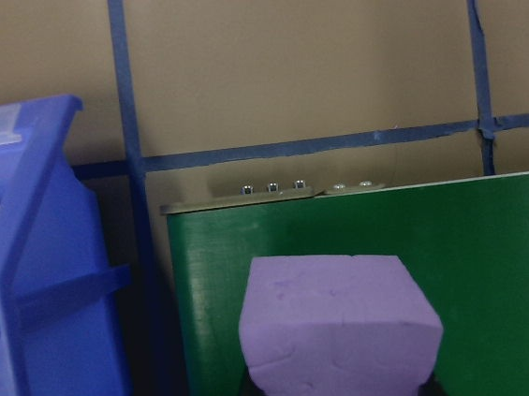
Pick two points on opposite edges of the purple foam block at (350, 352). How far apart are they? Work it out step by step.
Real size ≈ 5.6 cm
Opposite edges: (243, 352), (436, 352)
Size in the image = 436 - 243 = 193 px
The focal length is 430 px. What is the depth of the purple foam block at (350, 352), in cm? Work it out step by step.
Distance = focal length × real size / size in the image = 430 × 5.6 / 193 = 12.5 cm
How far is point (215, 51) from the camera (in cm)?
28.0
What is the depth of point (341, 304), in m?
0.133
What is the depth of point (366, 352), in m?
0.127
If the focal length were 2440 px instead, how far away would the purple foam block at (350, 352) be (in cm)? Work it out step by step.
Distance = focal length × real size / size in the image = 2440 × 5.6 / 193 = 70.8 cm
